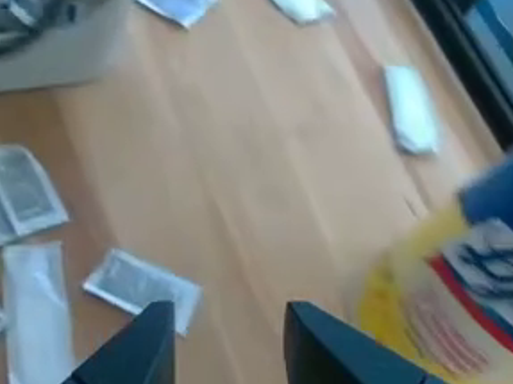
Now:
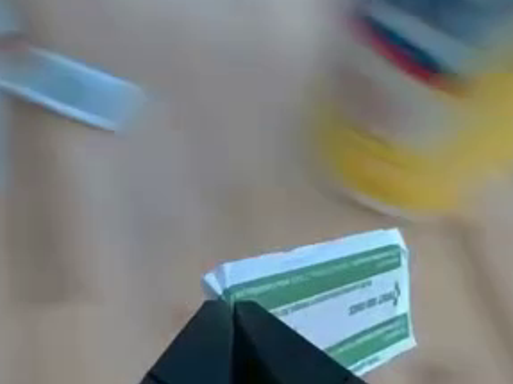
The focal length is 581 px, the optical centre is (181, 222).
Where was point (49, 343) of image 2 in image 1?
out of view
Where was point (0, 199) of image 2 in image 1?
out of view
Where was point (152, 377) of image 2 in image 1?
on the gripper
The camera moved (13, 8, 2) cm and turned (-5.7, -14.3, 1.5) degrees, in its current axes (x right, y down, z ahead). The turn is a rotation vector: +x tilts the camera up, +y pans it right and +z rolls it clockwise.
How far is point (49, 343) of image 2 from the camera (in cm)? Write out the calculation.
In image 1: out of view, so can't triangulate
Depth ~ 26.4 cm
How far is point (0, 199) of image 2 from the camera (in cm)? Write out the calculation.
In image 1: out of view, so can't triangulate
Depth ~ 29.0 cm
